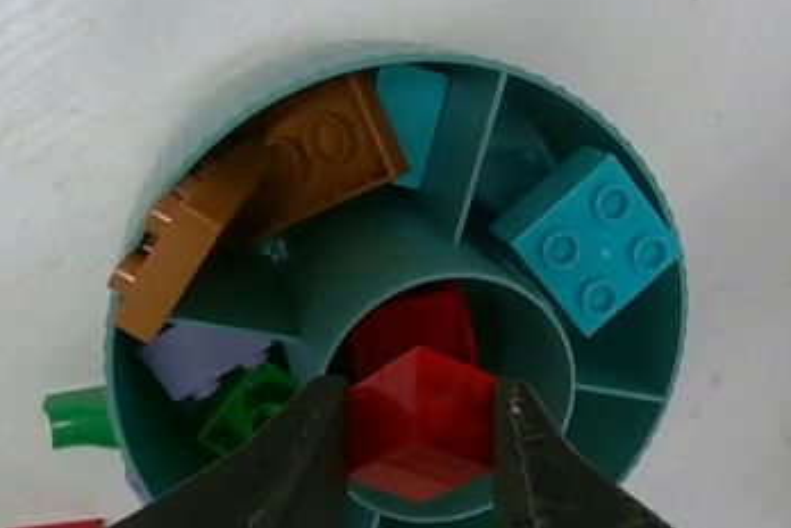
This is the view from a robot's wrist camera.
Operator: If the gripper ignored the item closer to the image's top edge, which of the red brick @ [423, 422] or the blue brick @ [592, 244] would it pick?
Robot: The red brick.
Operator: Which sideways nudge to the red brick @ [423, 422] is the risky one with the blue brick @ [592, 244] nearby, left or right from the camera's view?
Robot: Right.
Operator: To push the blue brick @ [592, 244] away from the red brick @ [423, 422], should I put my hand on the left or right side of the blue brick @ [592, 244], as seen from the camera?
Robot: Left.
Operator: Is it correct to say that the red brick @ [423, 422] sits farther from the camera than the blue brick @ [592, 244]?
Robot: No.
